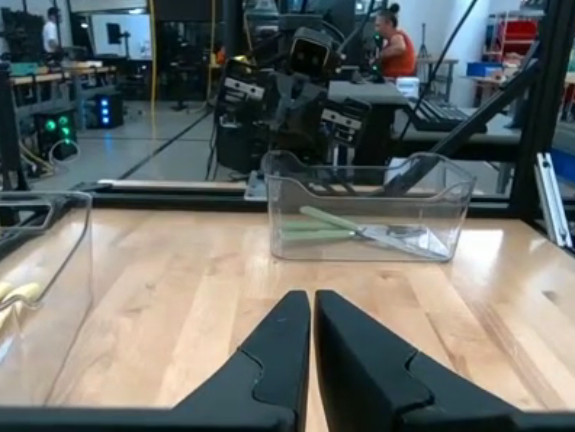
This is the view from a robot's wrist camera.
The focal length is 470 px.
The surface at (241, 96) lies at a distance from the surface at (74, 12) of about 4635 mm.
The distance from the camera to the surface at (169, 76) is 4256 mm.
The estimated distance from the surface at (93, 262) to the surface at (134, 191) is 278 mm.
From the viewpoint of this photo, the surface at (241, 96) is 575 mm away.
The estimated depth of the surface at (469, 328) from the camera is 454 mm.
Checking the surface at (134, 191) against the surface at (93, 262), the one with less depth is the surface at (93, 262).
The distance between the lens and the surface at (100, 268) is 555 mm.
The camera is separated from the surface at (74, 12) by 4391 mm.
